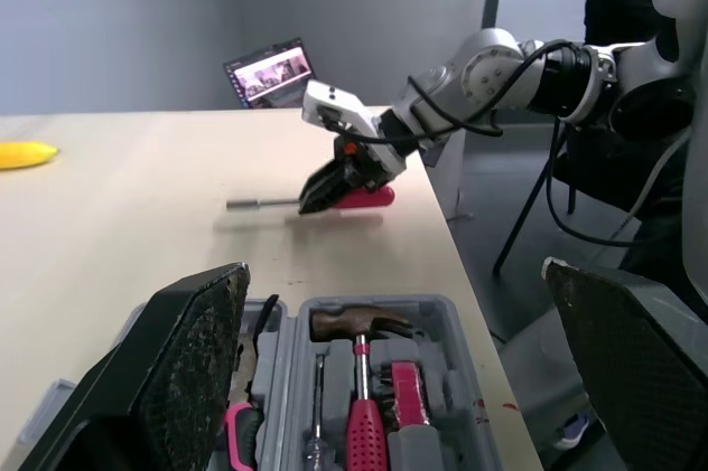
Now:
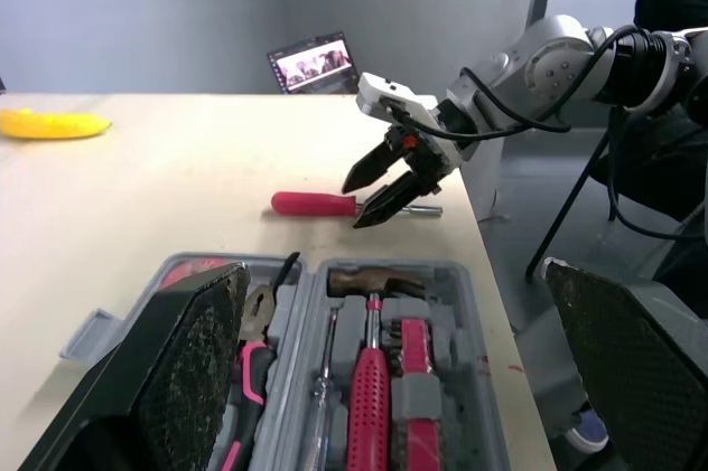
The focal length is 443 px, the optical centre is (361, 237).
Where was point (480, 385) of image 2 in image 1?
[478, 433]
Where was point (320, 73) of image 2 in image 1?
[280, 81]
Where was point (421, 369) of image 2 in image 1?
[418, 421]
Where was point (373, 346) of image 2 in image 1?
[365, 397]
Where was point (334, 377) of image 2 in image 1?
[326, 436]
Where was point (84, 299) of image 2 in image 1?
[42, 361]
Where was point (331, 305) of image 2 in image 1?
[316, 352]
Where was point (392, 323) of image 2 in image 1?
[382, 368]
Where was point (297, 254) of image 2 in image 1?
[276, 296]
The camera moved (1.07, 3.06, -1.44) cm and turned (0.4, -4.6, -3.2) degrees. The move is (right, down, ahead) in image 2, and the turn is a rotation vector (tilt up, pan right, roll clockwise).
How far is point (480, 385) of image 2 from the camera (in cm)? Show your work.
Match in image 1: (478, 433)
Lens distortion: small
Without the rotation = (478, 433) rotated by (-0.4, 4.6, 3.2) degrees = (506, 449)
Shift in y = 449 − 385 = 64 px
Pixels from centre = 449 − 237 = 212 px
Depth = (focal length × move down − pixels from centre × move ahead) / shift = (443 × 3.06 − 212 × (-1.44)) / 64 = (1355.58 − (-305.28)) / 64 = 1660.86 / 64 = 26.0 cm
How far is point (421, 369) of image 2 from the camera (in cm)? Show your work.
Match in image 1: (418, 421)
Lens distortion: small
Without the rotation = (418, 421) rotated by (-0.4, 4.6, 3.2) degrees = (444, 431)
Shift in y = 431 − 369 = 62 px
Pixels from centre = 431 − 237 = 194 px
Depth = (focal length × move down − pixels from centre × move ahead) / shift = (443 × 3.06 − 194 × (-1.44)) / 62 = (1355.58 − (-279.36)) / 62 = 1634.94 / 62 = 26.4 cm
